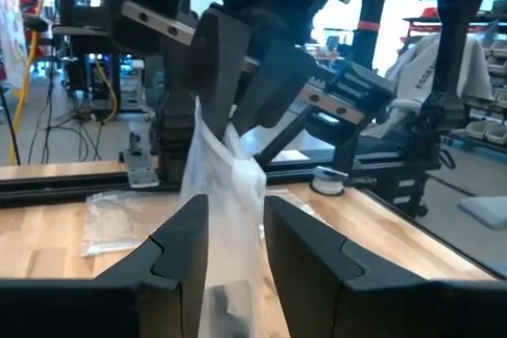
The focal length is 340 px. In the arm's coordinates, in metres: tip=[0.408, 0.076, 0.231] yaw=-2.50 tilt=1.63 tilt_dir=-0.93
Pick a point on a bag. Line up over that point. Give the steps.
Bag: at (223, 175)
Going straight down, the gripper lands: below the image
Error right in the image ~ -0.004 m
Error up in the image ~ 0.032 m
Image right, in the arm's axes = (cos(yaw), sin(yaw)) = (cos(-2.50), sin(-2.50)) = (-0.801, -0.598)
Image up, in the arm's axes = (-sin(yaw), cos(yaw)) = (0.598, -0.801)
Move = error right * image right + error up * image up = -0.004 * (-0.801, -0.598) + 0.032 * (0.598, -0.801) = (0.022, -0.023) m
Target = tip + move = (0.408, 0.076) + (0.022, -0.023) = (0.430, 0.053) m
Length of the move = sqrt(0.022**2 + (-0.023)**2) = 0.032 m
Lined up to begin with (within 0.02 m)? 0.032 >= 0.02, so no
